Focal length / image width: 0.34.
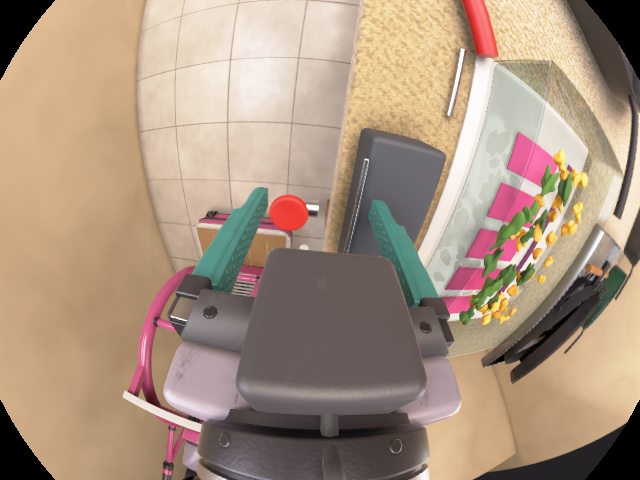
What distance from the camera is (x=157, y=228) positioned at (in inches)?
44.78

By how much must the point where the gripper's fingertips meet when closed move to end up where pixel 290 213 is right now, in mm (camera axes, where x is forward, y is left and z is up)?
(22, 26, -6)

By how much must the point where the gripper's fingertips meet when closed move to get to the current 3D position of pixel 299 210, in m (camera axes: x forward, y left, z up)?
(0.020, 0.018, -0.004)

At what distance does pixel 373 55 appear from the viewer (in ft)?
0.484

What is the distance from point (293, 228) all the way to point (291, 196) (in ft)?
0.102

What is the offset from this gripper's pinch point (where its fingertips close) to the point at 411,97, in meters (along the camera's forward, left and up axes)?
(0.004, -0.092, 0.114)

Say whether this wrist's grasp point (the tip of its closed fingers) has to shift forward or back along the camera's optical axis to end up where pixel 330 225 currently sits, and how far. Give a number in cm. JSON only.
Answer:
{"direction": "forward", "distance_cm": 10.1}

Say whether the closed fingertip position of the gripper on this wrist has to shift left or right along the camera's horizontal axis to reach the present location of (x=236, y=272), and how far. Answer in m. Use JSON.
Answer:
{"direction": "left", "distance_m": 0.041}

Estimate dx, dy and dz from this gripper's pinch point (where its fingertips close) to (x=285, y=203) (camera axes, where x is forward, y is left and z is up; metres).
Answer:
(0.016, 0.029, 0.002)

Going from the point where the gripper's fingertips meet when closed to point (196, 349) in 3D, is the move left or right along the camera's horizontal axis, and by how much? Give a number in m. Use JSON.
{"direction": "left", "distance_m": 0.032}

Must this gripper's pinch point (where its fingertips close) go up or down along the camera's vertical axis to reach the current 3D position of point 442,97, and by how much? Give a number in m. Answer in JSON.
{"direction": "up", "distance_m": 0.120}

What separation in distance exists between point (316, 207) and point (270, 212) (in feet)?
0.139

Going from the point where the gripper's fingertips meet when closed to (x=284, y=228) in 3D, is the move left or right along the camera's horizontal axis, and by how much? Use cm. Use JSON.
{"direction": "left", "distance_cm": 3.3}

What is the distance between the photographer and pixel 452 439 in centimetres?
109.3

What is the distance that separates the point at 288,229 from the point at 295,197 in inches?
1.27

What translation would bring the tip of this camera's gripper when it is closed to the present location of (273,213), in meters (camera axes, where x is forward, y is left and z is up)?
(0.022, 0.041, -0.006)

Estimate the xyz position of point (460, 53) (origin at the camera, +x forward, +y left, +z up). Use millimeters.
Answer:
(127, -144, 191)

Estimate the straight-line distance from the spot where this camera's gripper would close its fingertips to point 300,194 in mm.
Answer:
903

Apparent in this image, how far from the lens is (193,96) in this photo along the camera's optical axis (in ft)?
2.382

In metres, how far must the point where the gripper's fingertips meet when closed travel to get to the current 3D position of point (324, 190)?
0.888
